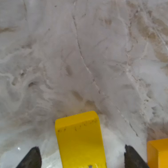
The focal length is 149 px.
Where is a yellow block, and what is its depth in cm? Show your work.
Position in the image: (80, 134)
Endpoints: (61, 161), (104, 153)
Size in pixels = √((104 − 61)² + (161 − 153)²) = 44 px
Actual size ≈ 3.0 cm
Depth = focal length × actual size / size in pixels = 149 × 3.0 / 44 = 10.2 cm
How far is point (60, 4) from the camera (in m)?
0.108
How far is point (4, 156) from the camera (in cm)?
10.8
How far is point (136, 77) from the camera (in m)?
0.119
